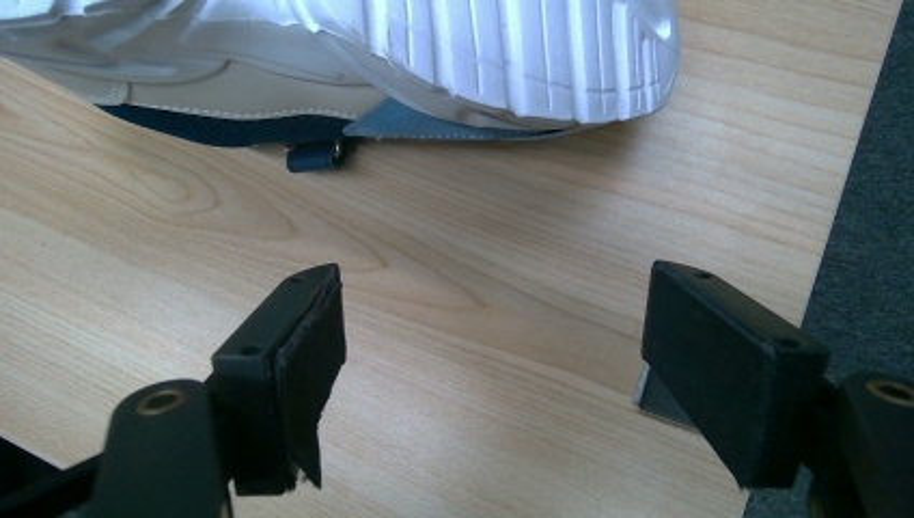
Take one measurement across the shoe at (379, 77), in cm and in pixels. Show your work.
Real size ≈ 17.7 cm
Edges: (48, 77), (673, 77)
Size in the image = 673 − 48 = 625 px
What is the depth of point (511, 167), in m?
0.178
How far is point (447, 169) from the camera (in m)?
0.181
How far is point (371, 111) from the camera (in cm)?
14.0
